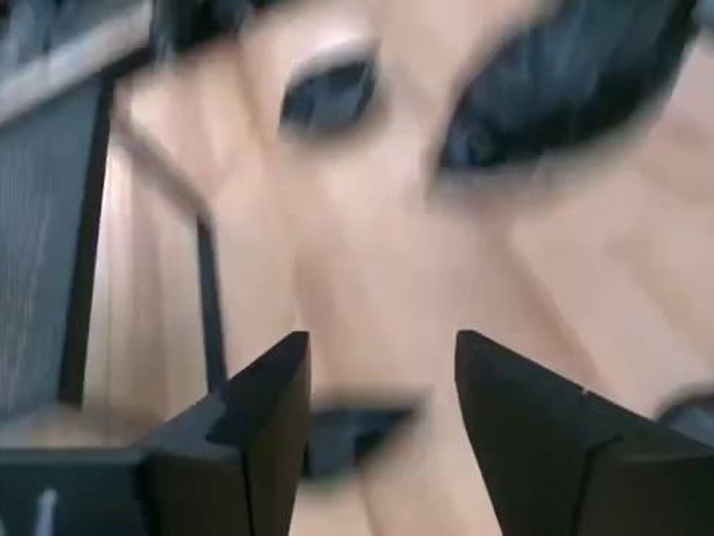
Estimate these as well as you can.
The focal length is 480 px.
Query: So how far away from us is the surface at (201, 27) in this picture? Answer in centimetres.
Result: 57.5cm
Query: Distance of the surface at (661, 235) from the lens? Answer in centimetres.
Result: 28.3cm
Query: From the camera, how far is the surface at (698, 183)? Answer in centimetres.
Result: 29.4cm
Query: Between the surface at (451, 310) and the surface at (426, 512), which is further from where the shot was taken?
Result: The surface at (451, 310)
Query: Say the depth of the surface at (528, 230). Answer in centimetres.
Result: 31.3cm
Query: How far from the camera would you say the surface at (585, 252) is? Answer in centimetres.
Result: 29.3cm
Query: What is the direct line distance between the surface at (451, 310) and the surface at (698, 183)? Answer in centimetres.
Result: 16.6cm
